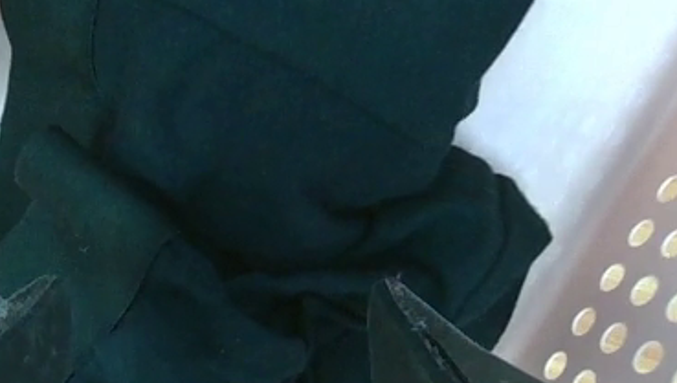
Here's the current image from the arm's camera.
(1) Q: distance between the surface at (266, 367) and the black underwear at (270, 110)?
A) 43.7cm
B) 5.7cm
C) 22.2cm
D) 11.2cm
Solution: B) 5.7cm
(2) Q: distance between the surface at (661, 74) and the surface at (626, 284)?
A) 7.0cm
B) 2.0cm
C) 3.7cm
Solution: A) 7.0cm
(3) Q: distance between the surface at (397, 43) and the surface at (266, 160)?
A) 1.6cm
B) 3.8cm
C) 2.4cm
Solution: B) 3.8cm
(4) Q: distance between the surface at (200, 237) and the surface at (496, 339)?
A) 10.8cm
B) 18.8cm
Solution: A) 10.8cm
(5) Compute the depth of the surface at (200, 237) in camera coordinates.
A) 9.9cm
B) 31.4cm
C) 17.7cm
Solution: C) 17.7cm
